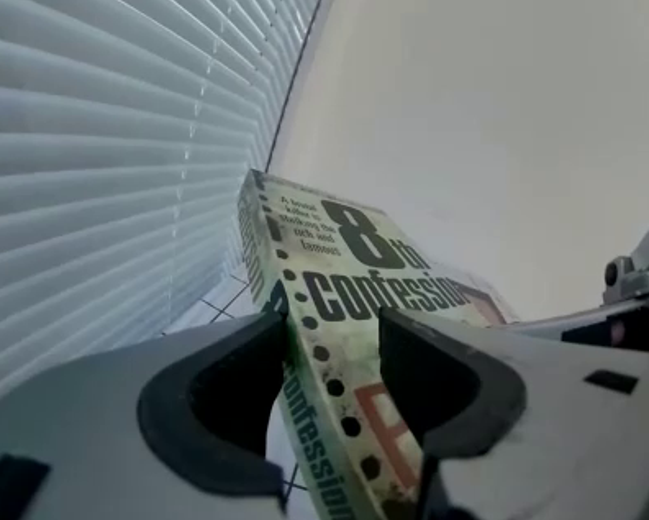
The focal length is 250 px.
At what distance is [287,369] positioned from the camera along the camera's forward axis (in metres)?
0.101

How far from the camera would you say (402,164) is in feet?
1.952

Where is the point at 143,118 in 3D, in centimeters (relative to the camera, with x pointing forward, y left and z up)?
(14.9, 14.7, 10.4)

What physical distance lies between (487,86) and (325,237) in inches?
27.28

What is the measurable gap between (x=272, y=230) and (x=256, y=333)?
0.199ft

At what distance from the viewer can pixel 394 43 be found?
0.465 m

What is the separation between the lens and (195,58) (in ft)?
0.526

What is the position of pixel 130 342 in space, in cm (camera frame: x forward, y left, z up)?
(25.0, 22.0, -10.6)

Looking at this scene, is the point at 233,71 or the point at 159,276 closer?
the point at 233,71

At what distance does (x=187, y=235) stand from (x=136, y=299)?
0.097 m

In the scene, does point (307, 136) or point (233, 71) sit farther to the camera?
point (307, 136)

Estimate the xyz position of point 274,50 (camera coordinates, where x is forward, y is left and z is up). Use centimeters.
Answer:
(27.1, 7.6, 30.0)

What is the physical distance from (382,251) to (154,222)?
22.0 cm

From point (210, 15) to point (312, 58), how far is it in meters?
0.210

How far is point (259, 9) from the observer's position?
0.190 metres

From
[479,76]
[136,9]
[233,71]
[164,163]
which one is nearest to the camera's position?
[136,9]

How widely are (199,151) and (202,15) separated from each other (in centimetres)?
14.1

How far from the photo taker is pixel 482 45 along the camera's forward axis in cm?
42.4

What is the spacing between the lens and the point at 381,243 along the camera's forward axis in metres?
0.164

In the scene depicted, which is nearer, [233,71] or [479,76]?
[233,71]

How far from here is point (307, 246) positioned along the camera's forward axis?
0.130 meters

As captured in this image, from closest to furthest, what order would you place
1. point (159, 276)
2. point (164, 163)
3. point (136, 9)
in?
1. point (136, 9)
2. point (164, 163)
3. point (159, 276)

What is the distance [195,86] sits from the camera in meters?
0.181
